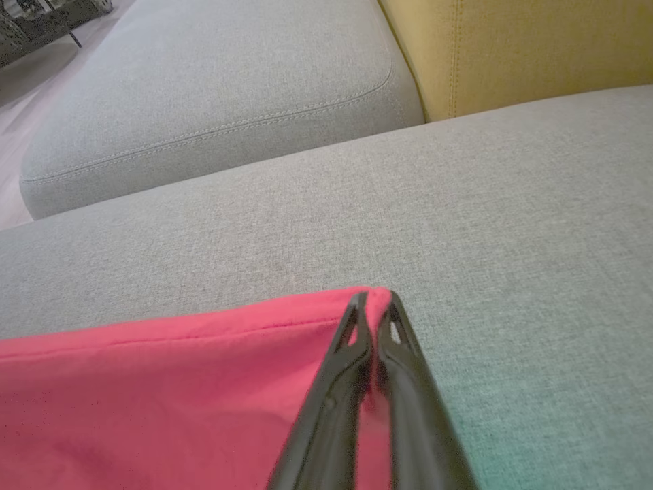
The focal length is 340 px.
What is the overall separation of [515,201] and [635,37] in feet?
1.036

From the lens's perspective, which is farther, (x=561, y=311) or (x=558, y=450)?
(x=561, y=311)

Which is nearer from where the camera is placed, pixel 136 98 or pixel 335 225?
pixel 335 225

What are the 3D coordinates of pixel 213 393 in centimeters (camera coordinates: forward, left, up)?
(13.5, 4.5, -5.9)

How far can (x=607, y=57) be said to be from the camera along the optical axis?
33.7 centimetres

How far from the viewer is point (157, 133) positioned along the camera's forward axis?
0.441m

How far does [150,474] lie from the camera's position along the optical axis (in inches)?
5.57

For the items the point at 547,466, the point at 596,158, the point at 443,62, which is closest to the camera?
the point at 547,466

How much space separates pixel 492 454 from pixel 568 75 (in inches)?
16.32

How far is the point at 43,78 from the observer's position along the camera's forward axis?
191.3 cm

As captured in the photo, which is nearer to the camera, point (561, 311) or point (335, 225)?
point (561, 311)

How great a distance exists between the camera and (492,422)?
0.123m

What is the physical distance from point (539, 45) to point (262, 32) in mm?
360

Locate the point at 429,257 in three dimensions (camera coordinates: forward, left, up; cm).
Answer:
(17.9, -5.7, -0.7)

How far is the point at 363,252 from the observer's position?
0.193 metres

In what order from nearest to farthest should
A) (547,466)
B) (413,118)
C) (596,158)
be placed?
(547,466), (596,158), (413,118)

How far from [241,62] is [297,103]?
4.21 inches

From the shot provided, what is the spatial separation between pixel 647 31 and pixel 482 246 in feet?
1.199

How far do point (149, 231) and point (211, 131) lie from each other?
211mm

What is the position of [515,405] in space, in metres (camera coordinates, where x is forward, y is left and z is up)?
(0.125, -0.077, -0.066)

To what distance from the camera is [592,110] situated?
9.29 inches

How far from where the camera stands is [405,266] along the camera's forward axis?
180mm

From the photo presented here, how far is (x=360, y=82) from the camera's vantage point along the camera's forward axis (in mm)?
416
